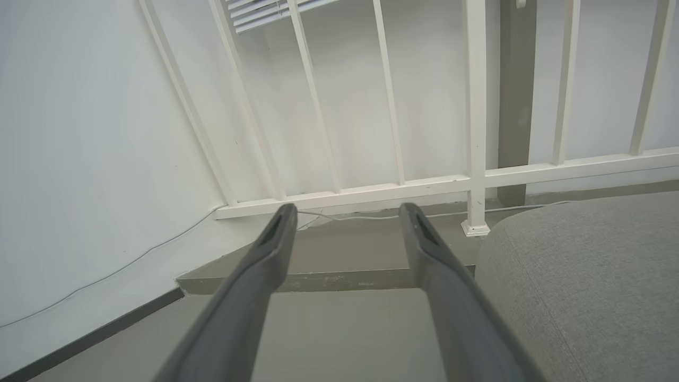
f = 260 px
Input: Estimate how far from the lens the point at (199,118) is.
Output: Roughly 77.6 cm
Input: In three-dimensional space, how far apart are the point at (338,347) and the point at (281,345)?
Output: Roughly 14.9 cm
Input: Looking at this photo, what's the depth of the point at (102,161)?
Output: Roughly 69.9 cm
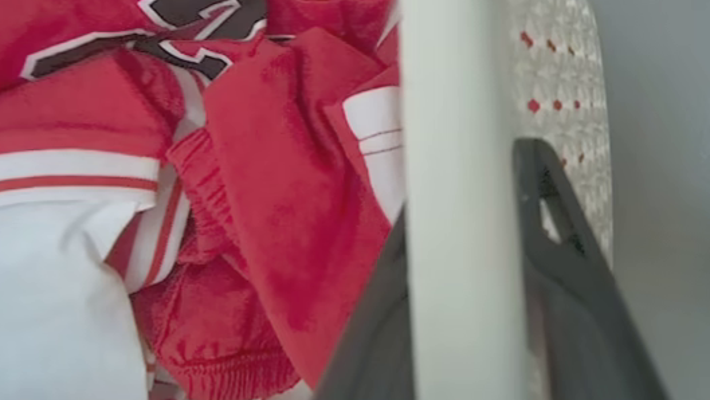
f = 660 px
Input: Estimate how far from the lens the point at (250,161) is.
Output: Roughly 19.4 cm
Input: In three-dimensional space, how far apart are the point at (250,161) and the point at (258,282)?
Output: Roughly 3.4 cm
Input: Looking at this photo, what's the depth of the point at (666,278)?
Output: Roughly 20.8 cm
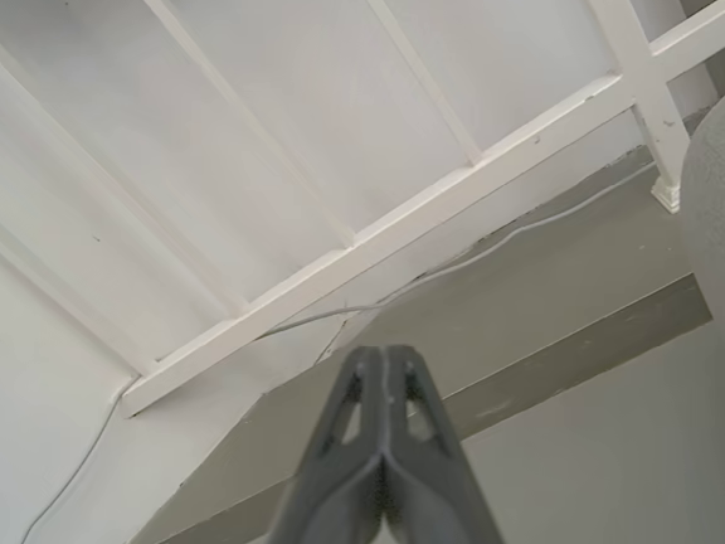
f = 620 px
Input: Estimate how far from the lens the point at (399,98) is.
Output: Roughly 96.2 cm
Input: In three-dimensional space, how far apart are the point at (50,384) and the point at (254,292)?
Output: Roughly 35.4 cm
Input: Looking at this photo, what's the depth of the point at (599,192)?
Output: Roughly 87.5 cm
